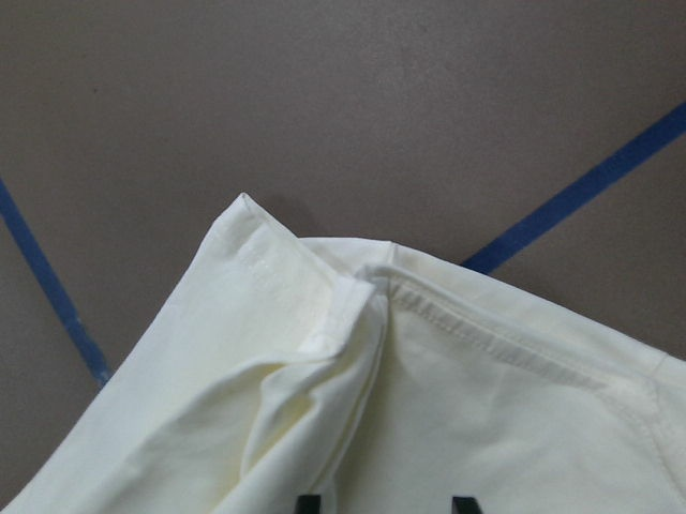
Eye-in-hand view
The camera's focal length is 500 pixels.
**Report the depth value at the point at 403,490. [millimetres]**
Estimated at 194mm.

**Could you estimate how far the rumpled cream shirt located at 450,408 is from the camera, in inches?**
7.6in.

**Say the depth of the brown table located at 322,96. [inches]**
Depth: 9.0in.

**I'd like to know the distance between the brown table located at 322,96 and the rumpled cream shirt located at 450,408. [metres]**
Close to 0.148m.

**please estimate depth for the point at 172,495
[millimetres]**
That's 201mm.

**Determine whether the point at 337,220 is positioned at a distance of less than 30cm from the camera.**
yes

